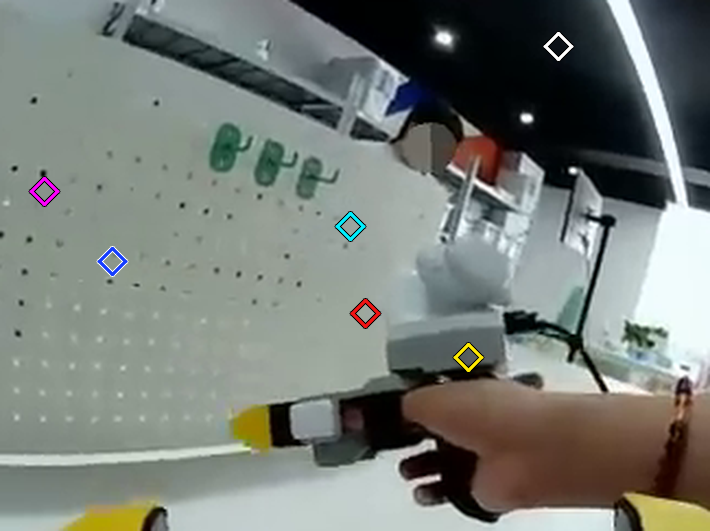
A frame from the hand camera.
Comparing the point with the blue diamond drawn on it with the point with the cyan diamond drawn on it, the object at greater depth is the point with the cyan diamond drawn on it.
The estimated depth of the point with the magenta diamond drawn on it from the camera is 0.298m.
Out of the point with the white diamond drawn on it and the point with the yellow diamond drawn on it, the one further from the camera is the point with the white diamond drawn on it.
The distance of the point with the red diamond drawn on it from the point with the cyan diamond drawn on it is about 0.120m.
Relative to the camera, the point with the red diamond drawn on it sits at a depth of 0.584m.
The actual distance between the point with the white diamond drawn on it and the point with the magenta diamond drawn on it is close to 3.734m.
